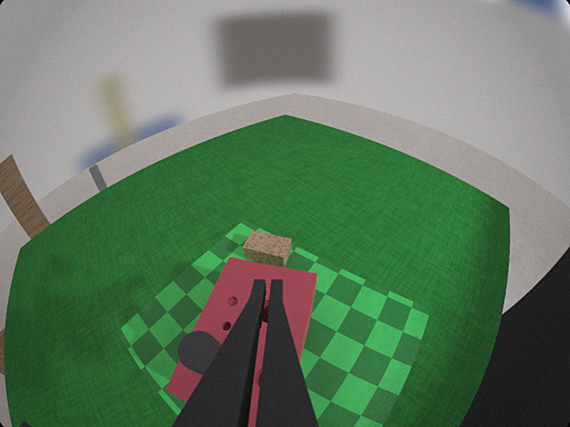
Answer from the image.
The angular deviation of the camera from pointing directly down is 49°.
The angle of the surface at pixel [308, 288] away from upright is 90°.
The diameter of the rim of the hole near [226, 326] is 9 mm.
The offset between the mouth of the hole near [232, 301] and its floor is 3 mm.
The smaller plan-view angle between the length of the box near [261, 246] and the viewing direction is 69°.
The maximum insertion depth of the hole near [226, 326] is 9 mm.
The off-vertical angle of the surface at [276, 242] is 90°.
